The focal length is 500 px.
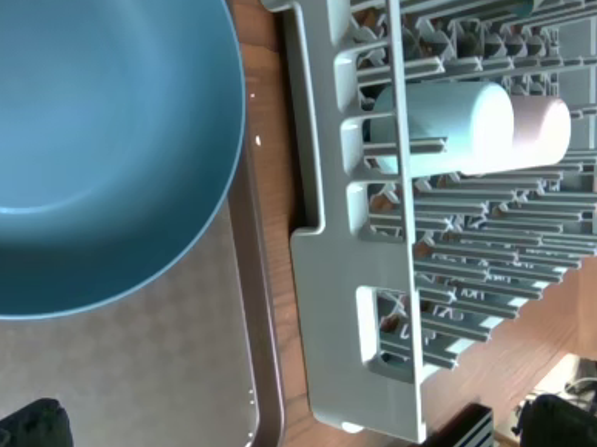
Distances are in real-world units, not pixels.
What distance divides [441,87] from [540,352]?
21.24 inches

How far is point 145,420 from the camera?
0.967 ft

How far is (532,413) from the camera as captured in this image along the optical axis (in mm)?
92

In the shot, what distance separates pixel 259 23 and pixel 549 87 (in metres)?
0.448

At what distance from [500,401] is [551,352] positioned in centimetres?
17.1

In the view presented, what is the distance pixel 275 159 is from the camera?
35.5 centimetres

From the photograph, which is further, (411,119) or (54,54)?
(411,119)

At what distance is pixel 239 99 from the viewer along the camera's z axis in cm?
26.9

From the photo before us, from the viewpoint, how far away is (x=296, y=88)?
0.340m

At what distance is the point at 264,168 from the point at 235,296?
0.090 metres

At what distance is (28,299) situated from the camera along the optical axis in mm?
208

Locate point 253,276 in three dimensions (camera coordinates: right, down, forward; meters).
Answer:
(-0.030, 0.036, 0.337)

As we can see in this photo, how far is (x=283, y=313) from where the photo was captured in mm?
371

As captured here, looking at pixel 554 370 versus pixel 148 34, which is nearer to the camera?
pixel 148 34

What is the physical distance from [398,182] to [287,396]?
190mm

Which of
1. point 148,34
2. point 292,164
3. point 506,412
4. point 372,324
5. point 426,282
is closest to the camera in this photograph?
point 148,34

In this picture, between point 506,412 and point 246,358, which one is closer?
point 246,358

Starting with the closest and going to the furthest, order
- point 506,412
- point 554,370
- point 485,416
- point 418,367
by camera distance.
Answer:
point 418,367 < point 485,416 < point 506,412 < point 554,370

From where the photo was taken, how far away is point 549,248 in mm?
604

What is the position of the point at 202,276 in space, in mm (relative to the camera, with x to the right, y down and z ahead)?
(-61, 34, 318)

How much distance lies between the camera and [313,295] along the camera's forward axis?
0.365 metres

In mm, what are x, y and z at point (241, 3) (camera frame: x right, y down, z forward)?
(-37, -141, 327)

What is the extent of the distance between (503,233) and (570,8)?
29.3cm
